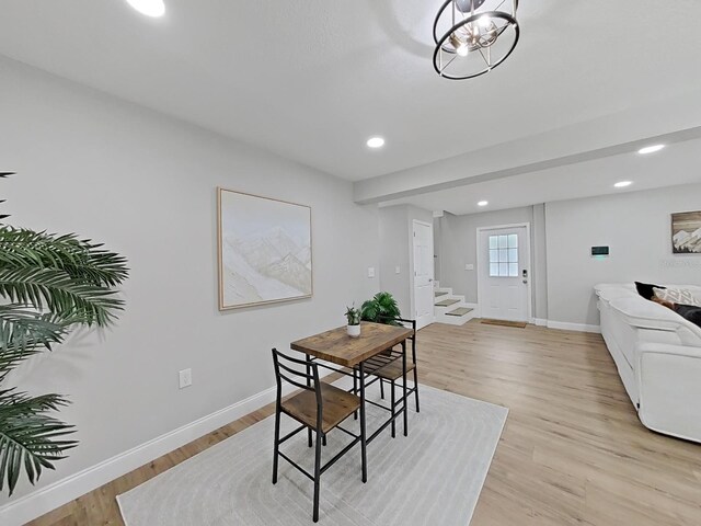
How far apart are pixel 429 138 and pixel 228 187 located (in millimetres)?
1770

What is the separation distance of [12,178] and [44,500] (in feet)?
5.70

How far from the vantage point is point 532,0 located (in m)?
1.19

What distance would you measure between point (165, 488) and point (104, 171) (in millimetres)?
1969

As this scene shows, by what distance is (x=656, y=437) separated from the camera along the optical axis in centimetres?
206

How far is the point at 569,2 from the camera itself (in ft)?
3.94

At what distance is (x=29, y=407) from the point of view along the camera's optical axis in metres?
0.99

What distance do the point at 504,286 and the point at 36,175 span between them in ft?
22.1

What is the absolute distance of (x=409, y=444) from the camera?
6.77ft

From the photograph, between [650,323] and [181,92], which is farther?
[650,323]

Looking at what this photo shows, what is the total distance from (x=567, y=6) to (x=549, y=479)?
248 cm

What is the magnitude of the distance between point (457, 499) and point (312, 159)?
2884mm

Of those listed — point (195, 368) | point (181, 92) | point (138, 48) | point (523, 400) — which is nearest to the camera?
point (138, 48)

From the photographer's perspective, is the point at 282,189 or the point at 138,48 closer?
the point at 138,48

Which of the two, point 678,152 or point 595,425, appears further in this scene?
point 678,152

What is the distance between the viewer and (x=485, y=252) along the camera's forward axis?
621cm

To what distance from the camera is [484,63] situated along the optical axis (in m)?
1.57

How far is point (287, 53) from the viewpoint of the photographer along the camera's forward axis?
4.77 ft

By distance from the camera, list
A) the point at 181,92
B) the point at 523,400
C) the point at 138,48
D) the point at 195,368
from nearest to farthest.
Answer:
1. the point at 138,48
2. the point at 181,92
3. the point at 195,368
4. the point at 523,400

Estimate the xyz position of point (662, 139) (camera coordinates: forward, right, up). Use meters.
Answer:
(1.98, 2.19, 0.87)

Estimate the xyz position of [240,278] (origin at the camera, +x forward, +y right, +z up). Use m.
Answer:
(2.41, -0.94, -0.14)

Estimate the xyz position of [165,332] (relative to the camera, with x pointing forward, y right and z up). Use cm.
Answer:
(200, -131, -49)

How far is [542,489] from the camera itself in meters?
1.64
